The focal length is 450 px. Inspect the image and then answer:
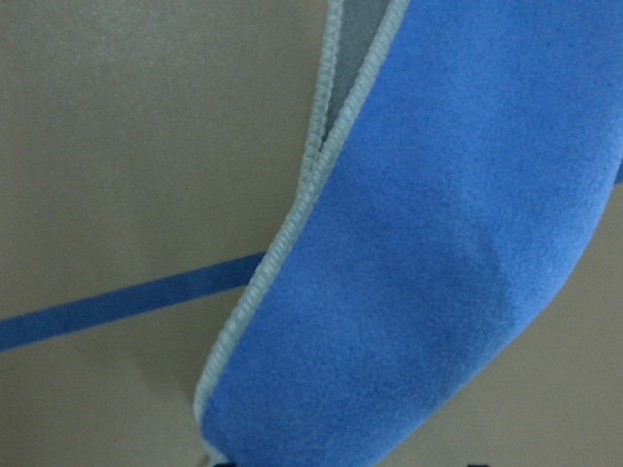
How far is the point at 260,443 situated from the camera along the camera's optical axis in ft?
0.481

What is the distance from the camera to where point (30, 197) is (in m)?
0.146

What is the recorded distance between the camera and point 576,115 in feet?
0.520

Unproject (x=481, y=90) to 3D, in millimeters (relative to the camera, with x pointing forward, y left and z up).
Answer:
(157, -59, 49)

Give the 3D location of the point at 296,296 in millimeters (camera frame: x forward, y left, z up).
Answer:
(152, 5, -22)

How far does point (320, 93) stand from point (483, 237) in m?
0.076

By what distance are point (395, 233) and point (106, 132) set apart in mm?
102

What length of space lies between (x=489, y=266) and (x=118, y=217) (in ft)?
0.416

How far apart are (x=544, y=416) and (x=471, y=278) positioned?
8.5 cm

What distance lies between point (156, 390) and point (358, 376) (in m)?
0.071

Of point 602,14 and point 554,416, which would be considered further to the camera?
point 554,416

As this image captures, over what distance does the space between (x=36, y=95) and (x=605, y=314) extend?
233 millimetres

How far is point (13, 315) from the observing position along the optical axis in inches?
5.80

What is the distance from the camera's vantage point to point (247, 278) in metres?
0.161

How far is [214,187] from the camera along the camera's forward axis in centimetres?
15.7

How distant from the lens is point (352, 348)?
150mm

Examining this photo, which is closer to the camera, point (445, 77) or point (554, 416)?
point (445, 77)

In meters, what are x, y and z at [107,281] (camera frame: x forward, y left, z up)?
(0.152, 0.069, -0.017)

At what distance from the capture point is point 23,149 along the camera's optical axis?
14.4cm

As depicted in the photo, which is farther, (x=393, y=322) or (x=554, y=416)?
(x=554, y=416)

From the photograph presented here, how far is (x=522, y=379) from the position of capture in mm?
187
